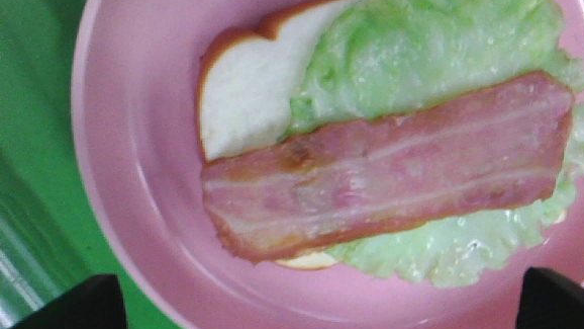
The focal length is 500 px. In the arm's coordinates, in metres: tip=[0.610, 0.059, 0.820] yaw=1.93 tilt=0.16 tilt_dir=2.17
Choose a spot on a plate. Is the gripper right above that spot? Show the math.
Plate: pixel (337, 326)
Spot straight below the gripper: (292, 211)
Gap right in the picture ≈ 0.022 m
Gap up in the picture ≈ -0.059 m
Picture right, in the arm's axes = (cos(yaw), sin(yaw)) = (cos(1.93), sin(1.93)) = (-0.352, 0.936)
Picture up, in the arm's axes = (-sin(yaw), cos(yaw)) = (-0.936, -0.352)
Move = gap right × picture right + gap up × picture up = 0.022 × (-0.352, 0.936) + (-0.059) × (-0.936, -0.352) = (0.047, 0.041) m
Target = tip + move = (0.610, 0.059) + (0.047, 0.041) = (0.657, 0.100) m
Length of the move = √(0.047² + 0.041²) = 0.062 m
Lined up (within 0.02 m)? 0.062 ≥ 0.02, so no
